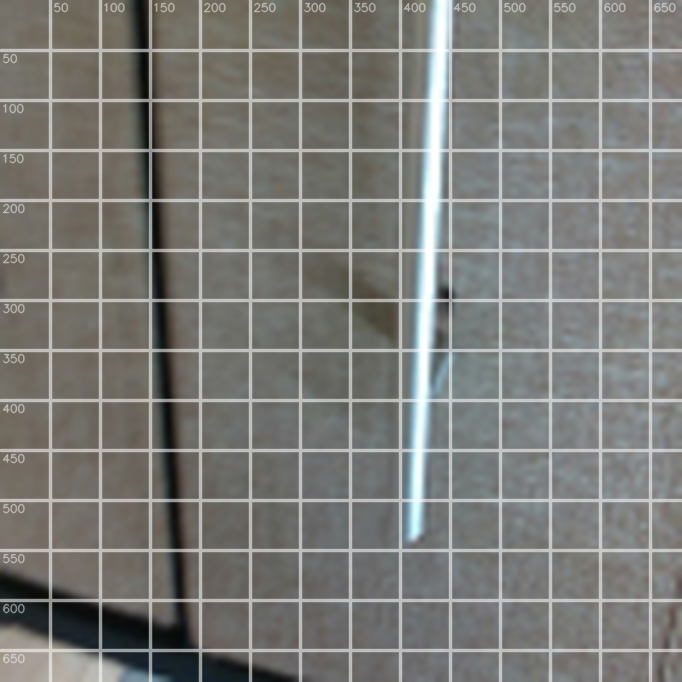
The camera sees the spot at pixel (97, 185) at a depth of 0.294 meters.
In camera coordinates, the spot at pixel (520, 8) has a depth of 0.220 meters.
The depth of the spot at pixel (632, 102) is 0.220 meters.
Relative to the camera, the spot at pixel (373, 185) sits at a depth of 0.258 meters.
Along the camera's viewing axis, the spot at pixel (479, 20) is 0.225 meters out.
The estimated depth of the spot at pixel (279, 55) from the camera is 0.253 meters.
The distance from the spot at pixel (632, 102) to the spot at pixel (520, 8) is 0.040 meters.
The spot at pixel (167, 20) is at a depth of 0.261 meters.
